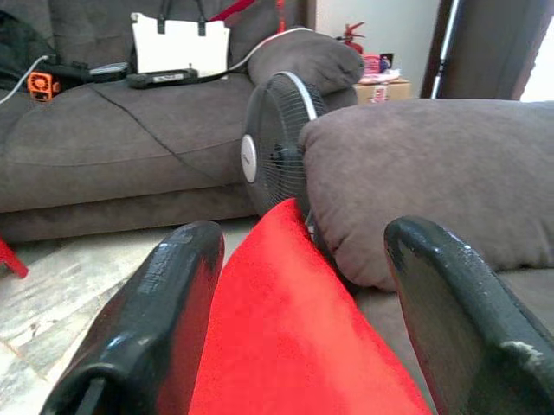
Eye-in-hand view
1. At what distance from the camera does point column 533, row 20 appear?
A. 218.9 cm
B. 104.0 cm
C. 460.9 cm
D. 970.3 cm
B
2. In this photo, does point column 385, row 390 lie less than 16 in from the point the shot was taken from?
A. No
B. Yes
B
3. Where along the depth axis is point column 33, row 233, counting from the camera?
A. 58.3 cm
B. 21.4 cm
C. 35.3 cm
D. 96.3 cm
D
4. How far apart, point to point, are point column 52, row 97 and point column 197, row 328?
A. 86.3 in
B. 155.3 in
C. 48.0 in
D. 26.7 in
C
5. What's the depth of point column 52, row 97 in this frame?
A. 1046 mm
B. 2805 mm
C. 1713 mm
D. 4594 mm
A
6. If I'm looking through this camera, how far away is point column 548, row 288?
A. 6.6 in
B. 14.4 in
B
